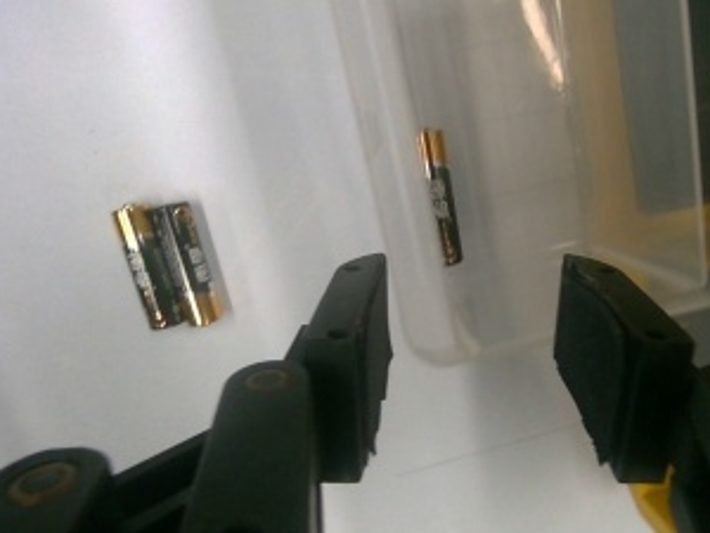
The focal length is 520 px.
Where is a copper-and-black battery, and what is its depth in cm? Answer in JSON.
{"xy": [138, 235], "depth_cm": 19.5}
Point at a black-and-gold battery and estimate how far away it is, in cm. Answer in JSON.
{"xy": [173, 219], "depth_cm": 19.5}
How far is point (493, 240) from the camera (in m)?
0.230
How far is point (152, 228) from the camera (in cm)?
19.7
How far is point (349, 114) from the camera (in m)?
0.209
